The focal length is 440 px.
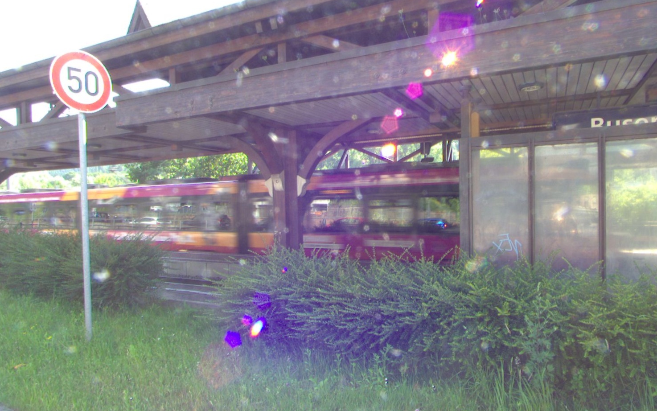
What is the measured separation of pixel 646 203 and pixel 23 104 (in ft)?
41.4

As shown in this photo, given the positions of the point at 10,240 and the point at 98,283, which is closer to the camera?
the point at 98,283

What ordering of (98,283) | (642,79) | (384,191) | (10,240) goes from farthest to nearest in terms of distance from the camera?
(384,191) → (10,240) → (98,283) → (642,79)

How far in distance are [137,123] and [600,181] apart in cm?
559

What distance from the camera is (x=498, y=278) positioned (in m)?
3.82

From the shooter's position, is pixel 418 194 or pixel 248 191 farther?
pixel 248 191

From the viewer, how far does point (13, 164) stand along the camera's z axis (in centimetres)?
1190

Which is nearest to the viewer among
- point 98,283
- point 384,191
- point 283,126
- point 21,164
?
point 98,283

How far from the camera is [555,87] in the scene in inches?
190

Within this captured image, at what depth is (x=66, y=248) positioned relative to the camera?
669cm

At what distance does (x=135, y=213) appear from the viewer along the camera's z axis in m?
24.8

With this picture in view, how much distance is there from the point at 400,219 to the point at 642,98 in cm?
1201

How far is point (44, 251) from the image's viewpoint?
6530mm

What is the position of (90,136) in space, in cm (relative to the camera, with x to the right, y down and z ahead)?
(-390, -108, 711)

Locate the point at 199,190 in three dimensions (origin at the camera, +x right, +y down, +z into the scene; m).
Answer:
(-5.69, -0.64, 19.09)

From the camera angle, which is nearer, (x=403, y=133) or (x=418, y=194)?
(x=403, y=133)

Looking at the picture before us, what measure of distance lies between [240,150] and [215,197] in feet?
37.1

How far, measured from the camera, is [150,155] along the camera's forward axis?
1033 centimetres

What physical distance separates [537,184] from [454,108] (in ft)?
6.04

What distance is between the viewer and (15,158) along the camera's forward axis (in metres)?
10.2

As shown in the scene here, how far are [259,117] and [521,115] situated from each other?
378 cm

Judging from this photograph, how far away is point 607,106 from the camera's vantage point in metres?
5.80

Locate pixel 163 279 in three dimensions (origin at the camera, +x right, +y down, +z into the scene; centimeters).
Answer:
(-222, 96, 584)
